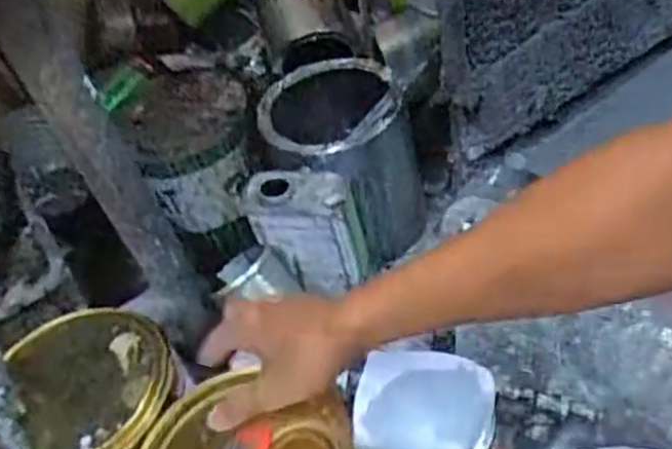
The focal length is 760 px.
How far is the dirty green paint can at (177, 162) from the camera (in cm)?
93.1
